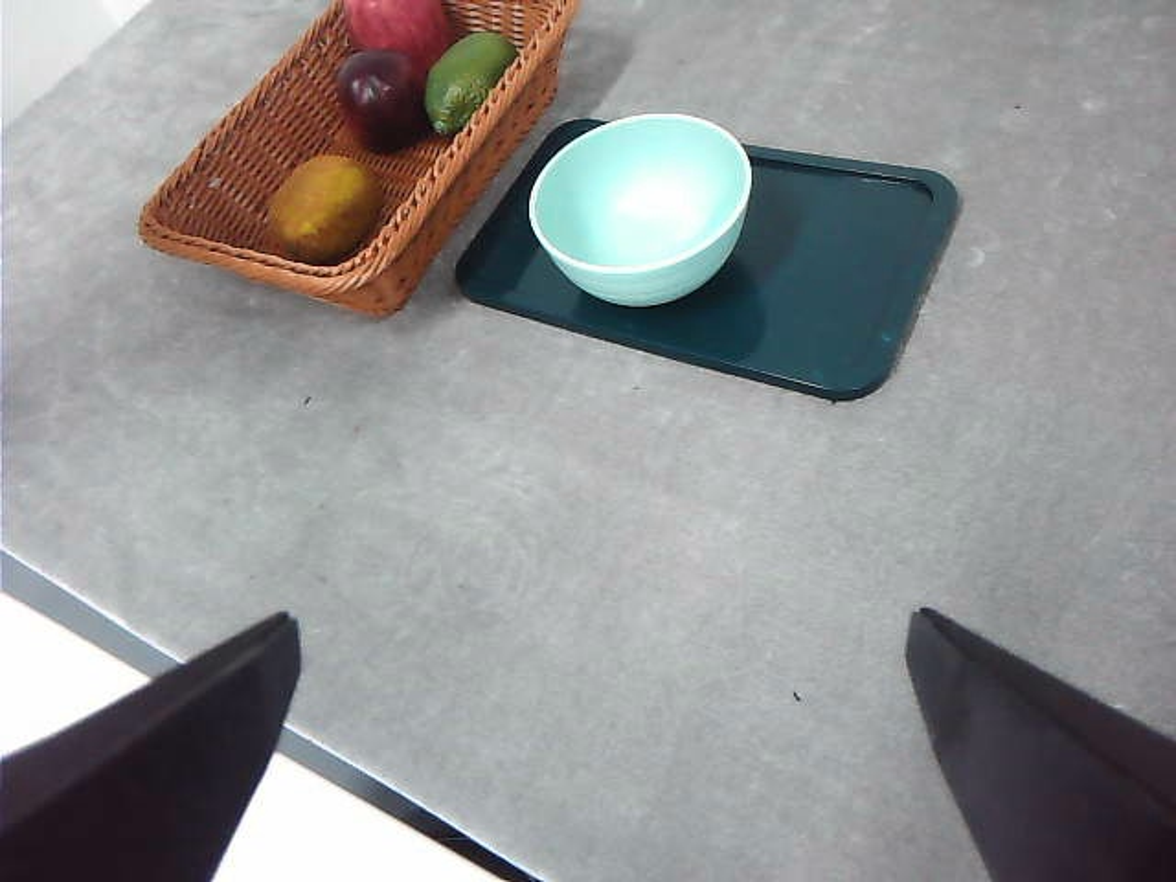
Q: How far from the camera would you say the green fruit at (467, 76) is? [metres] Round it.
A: about 0.53m
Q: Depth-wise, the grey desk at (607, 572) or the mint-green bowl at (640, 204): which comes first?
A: the grey desk
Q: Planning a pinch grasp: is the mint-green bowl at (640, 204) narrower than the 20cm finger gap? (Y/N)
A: Y
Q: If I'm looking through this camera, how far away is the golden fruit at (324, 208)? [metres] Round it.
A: about 0.49m
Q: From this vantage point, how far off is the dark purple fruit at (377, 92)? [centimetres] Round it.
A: about 54cm
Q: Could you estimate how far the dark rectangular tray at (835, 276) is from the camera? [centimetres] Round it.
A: about 46cm
